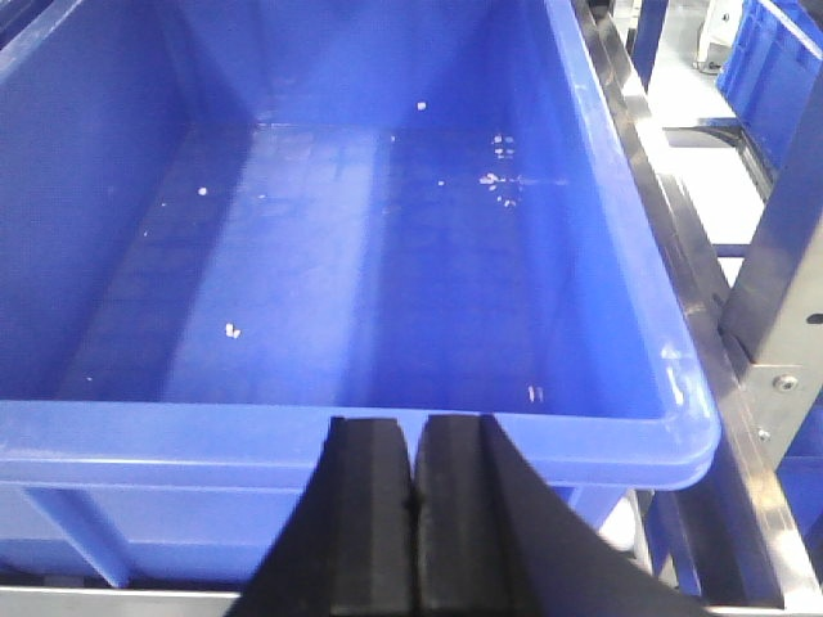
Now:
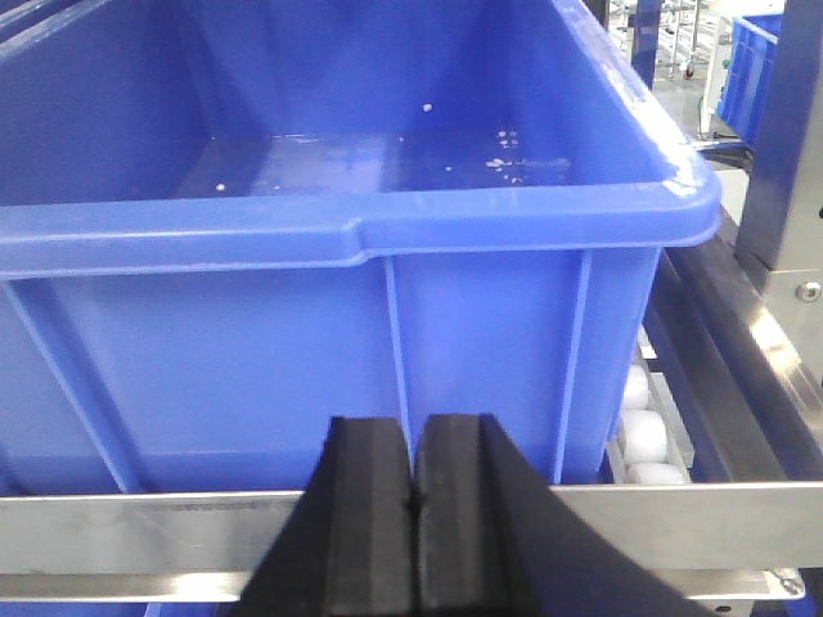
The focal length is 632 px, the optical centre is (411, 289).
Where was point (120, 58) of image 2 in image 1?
[95, 68]
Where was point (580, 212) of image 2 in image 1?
[579, 460]
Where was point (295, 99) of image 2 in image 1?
[282, 89]
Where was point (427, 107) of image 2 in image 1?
[422, 105]
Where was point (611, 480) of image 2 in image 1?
hidden
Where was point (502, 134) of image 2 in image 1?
[497, 140]
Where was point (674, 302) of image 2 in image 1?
hidden
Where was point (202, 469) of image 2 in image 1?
[191, 572]
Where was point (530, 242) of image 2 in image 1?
hidden
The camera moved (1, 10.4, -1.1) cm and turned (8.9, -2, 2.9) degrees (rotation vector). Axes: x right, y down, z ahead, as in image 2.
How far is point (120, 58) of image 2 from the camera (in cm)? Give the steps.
Same point in image 1: (95, 68)
Lens distortion: small
Without the rotation = (95, 68) rotated by (-8.9, 2, -2.9) degrees = (126, 191)
Parallax in y = 191 - 58 = 133 px
Pixels from centre = 191 - 289 = -98 px
Depth = (focal length * move down - pixels from centre * move ahead) / parallax = (632 * 10.4 - (-98) * (-1.1)) / 133 = (6572.8 - 107.8) / 133 = 6465 / 133 = 48.6 cm
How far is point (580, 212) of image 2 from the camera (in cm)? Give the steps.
Same point in image 1: (579, 460)
Lens distortion: small
Without the rotation = (579, 460) rotated by (-8.9, 2, -2.9) degrees = (625, 563)
Parallax in y = 563 - 212 = 351 px
Pixels from centre = 563 - 289 = 274 px
Depth = (focal length * move down - pixels from centre * move ahead) / parallax = (632 * 10.4 - 274 * (-1.1)) / 351 = (6572.8 - (-301.4)) / 351 = 6874.2 / 351 = 19.6 cm
